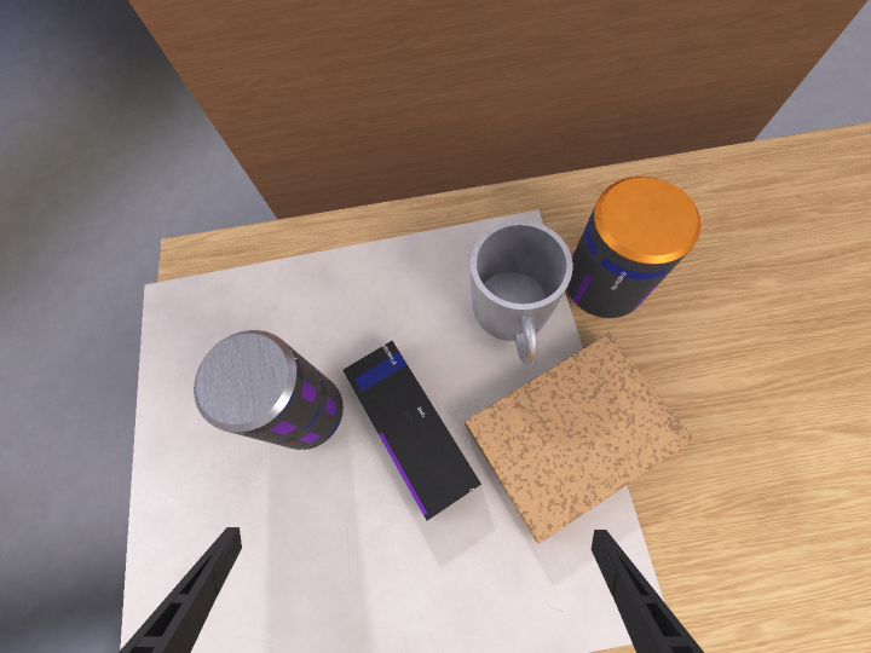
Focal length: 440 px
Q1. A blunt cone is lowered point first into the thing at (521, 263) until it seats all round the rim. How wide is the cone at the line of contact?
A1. 0.068 m

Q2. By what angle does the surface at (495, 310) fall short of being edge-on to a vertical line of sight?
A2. 0 deg

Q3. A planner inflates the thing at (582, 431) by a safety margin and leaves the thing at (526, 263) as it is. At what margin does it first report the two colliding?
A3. 0.014 m

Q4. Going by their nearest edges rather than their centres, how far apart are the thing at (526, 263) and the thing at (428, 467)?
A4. 0.075 m

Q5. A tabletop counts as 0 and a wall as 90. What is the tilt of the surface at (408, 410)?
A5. 0 deg

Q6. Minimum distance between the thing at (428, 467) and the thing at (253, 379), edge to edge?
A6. 0.013 m

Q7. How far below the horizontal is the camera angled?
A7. 69 deg

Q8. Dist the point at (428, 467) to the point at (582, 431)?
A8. 0.125 m

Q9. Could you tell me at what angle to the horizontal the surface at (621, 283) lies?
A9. 90 deg

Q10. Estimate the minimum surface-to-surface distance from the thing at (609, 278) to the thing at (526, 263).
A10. 0.015 m

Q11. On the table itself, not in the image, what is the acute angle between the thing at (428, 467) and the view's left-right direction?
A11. 58 deg

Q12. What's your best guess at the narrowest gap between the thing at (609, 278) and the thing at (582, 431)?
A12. 0.020 m

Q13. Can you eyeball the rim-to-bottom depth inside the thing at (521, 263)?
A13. 0.074 m

